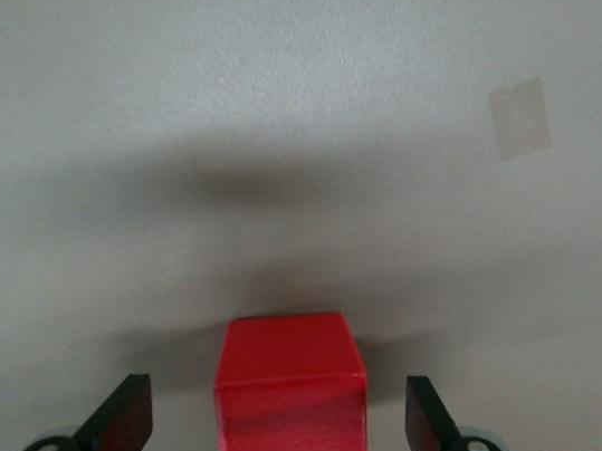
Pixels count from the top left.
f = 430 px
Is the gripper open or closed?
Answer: The gripper is open.
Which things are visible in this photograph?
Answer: The photograph shows a red block, two dark gripper fingers and a pale beige patch on a grey surface.
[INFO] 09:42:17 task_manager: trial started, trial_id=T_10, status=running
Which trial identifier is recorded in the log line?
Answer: T_10
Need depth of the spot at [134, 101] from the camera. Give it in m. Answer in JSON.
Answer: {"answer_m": 0.161}
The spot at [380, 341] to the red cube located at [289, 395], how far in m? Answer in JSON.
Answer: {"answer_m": 0.066}
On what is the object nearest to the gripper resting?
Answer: The red block is resting on a plain grey surface.
